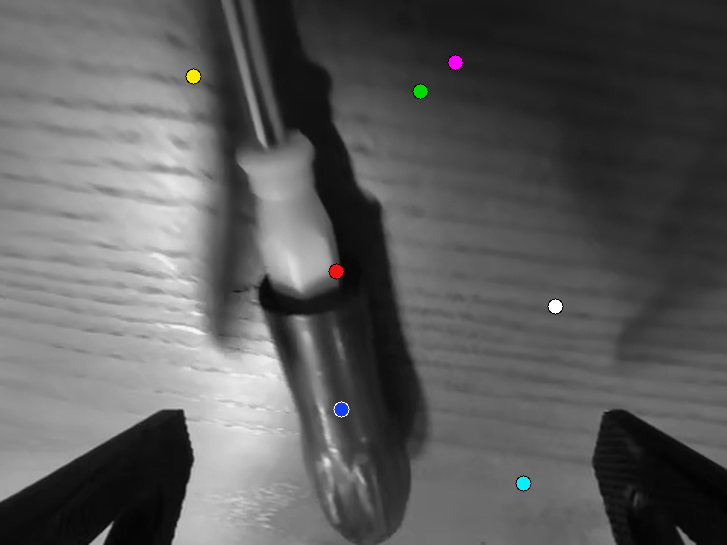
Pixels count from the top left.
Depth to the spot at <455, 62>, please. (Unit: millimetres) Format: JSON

{"estimate_mm": 70}

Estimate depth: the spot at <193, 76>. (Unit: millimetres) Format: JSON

{"estimate_mm": 74}

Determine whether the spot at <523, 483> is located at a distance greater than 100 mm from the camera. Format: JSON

{"estimate": true}

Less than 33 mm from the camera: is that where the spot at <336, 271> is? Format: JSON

{"estimate": false}

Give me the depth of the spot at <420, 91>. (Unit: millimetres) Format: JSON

{"estimate_mm": 73}

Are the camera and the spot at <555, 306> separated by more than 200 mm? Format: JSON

{"estimate": false}

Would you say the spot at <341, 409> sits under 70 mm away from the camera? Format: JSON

{"estimate": false}

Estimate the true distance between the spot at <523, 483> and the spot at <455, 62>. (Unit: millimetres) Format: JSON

{"estimate_mm": 113}

